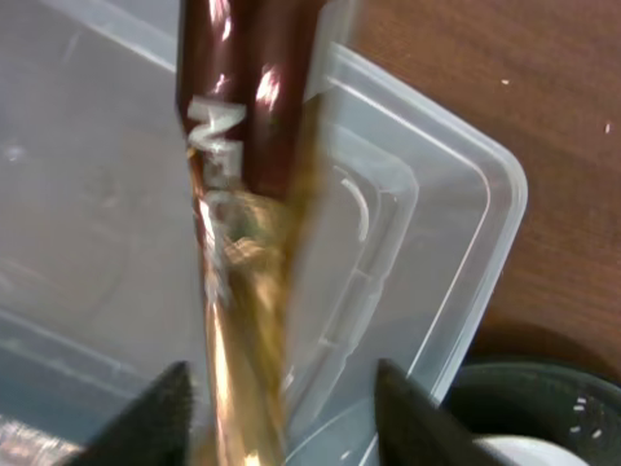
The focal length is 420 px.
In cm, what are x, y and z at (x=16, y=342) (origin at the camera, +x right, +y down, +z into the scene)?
(-17.0, 6.3, 23.1)

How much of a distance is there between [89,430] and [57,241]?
113 mm

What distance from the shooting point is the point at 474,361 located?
277 mm

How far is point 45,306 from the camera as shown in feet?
0.77

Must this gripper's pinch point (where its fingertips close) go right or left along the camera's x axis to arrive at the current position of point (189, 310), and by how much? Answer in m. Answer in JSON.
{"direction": "left", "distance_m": 0.067}

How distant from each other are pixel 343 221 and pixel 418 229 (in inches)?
1.78

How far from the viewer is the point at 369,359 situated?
0.26 m

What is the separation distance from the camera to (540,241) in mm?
292

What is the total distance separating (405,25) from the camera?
0.27 meters

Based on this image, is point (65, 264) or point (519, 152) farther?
point (519, 152)

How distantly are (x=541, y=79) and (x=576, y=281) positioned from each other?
0.458 ft

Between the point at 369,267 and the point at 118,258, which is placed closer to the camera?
the point at 118,258

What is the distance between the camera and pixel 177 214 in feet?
0.81

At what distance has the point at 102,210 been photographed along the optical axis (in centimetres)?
23.8

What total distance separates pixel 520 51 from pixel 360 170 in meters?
0.14

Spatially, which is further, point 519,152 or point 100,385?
point 519,152

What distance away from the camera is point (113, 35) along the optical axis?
0.23 metres

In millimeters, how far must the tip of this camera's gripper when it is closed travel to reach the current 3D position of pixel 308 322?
164

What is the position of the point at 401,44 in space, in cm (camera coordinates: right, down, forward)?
(5.8, -12.0, 27.0)

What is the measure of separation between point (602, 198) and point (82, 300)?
1.136 feet

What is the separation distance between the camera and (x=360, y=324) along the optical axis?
0.26m

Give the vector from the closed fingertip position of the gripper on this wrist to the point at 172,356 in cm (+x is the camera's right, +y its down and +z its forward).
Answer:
(-7.6, 4.0, 15.2)

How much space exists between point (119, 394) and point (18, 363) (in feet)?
0.20

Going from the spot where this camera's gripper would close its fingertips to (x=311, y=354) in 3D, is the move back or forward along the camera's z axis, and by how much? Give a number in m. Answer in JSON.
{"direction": "forward", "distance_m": 0.162}

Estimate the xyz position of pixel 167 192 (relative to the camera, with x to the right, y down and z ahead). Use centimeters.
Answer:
(-8.5, -2.4, 24.4)
